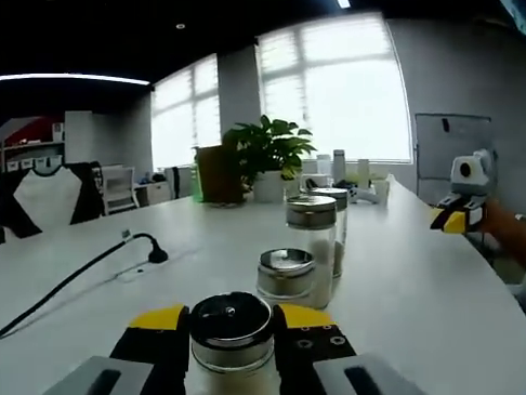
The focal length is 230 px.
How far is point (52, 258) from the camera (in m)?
0.398
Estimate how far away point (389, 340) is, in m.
0.152
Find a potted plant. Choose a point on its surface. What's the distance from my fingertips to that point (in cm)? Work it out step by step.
Where the fingertips would meet: pixel (228, 293), depth ≈ 12.4 cm
Potted plant: pixel (261, 153), depth ≈ 91.4 cm
Forward = object depth − fingertip depth = 91.4 − 12.4 = 79.0 cm
Right of the fingertips ≈ 11.8 cm
Down from the fingertips ≈ -26.8 cm
Total distance = √(forward² + right² + down²) = √(79.0² + 11.8² + (-26.8)²) = 84.3 cm
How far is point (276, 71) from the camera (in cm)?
246.2
